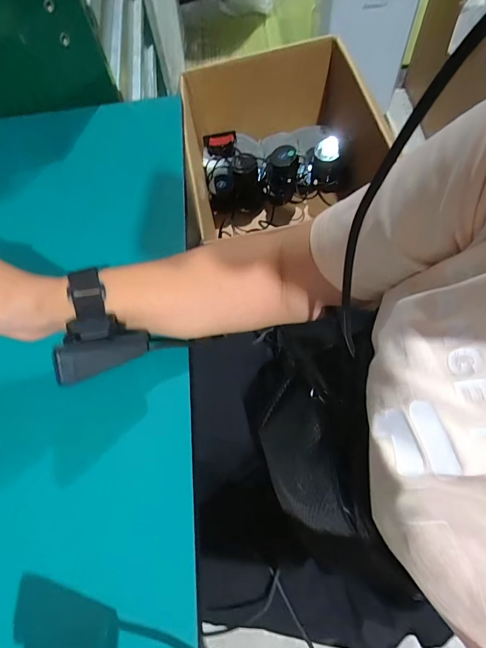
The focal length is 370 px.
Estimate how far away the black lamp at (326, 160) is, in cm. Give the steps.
Endpoints: (327, 136), (327, 193)
Real size ≈ 15.0 cm
Size in the image = 193 - 136 = 57 px
Distance = focal length * real size / size in the image = 370 * 15.0 / 57 = 97.4 cm
